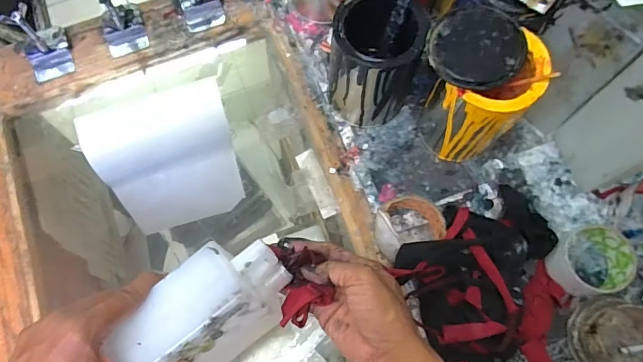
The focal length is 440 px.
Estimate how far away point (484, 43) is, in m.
0.478
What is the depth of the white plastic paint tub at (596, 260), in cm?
54.9
